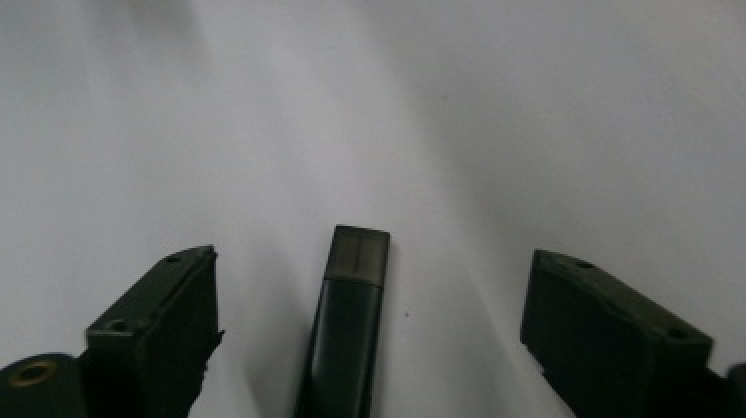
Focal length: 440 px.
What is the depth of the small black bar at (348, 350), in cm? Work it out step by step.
Actual size ≈ 1.6 cm
Opposite edges: (310, 345), (375, 354)
Apparent size = sqrt((375 - 310)^2 + (354 - 345)^2) = 66 px
Distance = focal length * actual size / apparent size = 440 * 1.6 / 66 = 10.7 cm
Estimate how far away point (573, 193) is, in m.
0.127
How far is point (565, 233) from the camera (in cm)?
12.3
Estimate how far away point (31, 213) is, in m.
0.138
